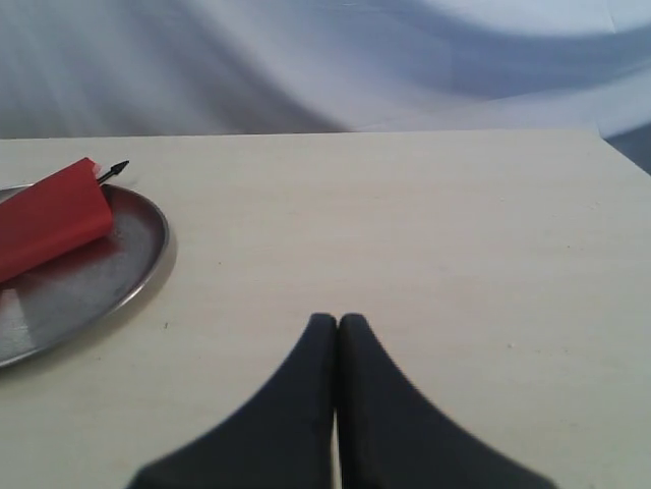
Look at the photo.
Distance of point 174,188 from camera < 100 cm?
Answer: Yep
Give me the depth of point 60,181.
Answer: 49.0 cm
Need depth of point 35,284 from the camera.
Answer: 41.8 cm
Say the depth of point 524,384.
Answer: 33.6 cm
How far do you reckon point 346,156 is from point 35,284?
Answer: 37.2 cm
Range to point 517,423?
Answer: 31.1 cm
